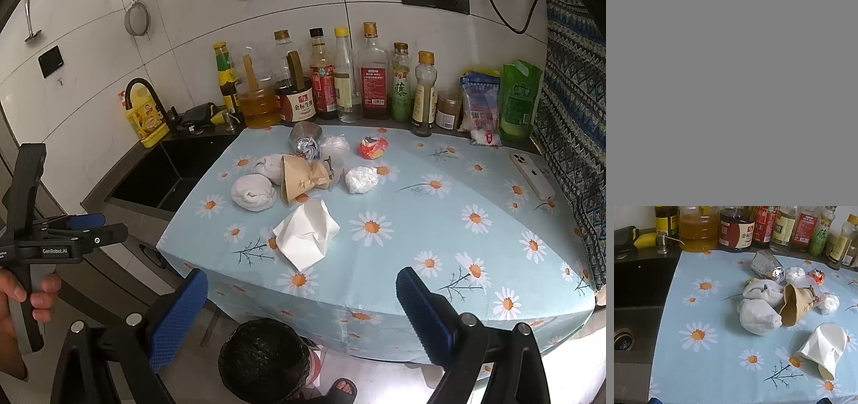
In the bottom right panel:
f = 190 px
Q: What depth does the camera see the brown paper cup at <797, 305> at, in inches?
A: 12.7 in
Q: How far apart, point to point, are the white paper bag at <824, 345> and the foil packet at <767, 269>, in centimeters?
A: 21.4 cm
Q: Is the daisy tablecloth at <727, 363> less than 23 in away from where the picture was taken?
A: yes
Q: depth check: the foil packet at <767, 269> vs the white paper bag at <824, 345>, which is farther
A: the foil packet
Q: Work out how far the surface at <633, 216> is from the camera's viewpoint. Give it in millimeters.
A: 521 mm
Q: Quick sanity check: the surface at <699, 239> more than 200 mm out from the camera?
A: yes
